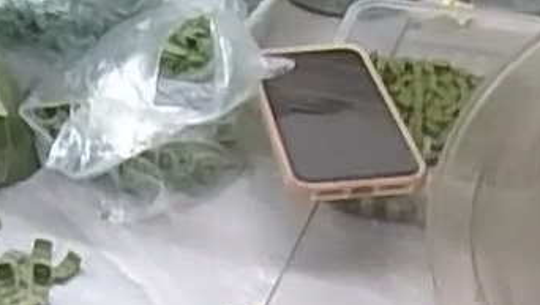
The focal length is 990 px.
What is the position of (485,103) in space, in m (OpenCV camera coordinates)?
(0.092, -0.021, 0.444)

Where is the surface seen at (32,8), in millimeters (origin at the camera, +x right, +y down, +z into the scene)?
(-155, -95, 636)

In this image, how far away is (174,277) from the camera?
0.580 metres

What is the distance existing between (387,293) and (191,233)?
12.4 cm

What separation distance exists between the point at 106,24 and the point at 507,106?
303 millimetres

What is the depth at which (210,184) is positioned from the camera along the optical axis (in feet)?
2.104

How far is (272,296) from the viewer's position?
1.873 ft

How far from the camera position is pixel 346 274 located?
1.936ft

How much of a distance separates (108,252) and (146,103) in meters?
0.098

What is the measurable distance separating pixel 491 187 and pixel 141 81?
0.710ft

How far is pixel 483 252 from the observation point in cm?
46.8

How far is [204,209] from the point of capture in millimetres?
632

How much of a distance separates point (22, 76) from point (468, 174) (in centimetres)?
32.8

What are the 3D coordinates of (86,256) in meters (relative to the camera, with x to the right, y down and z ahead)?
(-0.110, 0.063, 0.588)

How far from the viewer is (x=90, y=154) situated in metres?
0.577

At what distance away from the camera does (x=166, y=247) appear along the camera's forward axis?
0.604 metres

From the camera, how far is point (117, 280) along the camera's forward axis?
576mm
